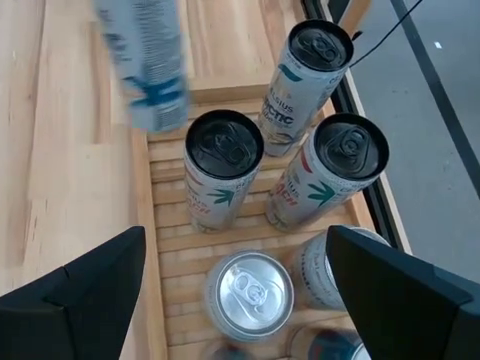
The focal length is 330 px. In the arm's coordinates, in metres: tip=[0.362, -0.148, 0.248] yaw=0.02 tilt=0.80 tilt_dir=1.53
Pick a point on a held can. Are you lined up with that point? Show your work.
Held can: pixel (142, 60)
Where the gripper would land if lowered vertically: (212, 288)
Gap right in the image ≈ -0.053 m
Gap up in the image ≈ 0.141 m
Image right, in the arm's axes = (cos(yaw), sin(yaw)) = (cos(0.02), sin(0.02)) = (1.000, 0.020)
Image up, in the arm's axes = (-sin(yaw), cos(yaw)) = (-0.020, 1.000)
Move = gap right × image right + gap up × image up = -0.053 × (1.000, 0.020) + 0.141 × (-0.020, 1.000) = (-0.056, 0.140) m
Goal = tip + move = (0.362, -0.148) + (-0.056, 0.140) = (0.306, -0.008) m
Length of the move = √((-0.056)² + 0.140²) = 0.151 m
Lined up (within 0.02 m)? 0.151 ≥ 0.02, so no
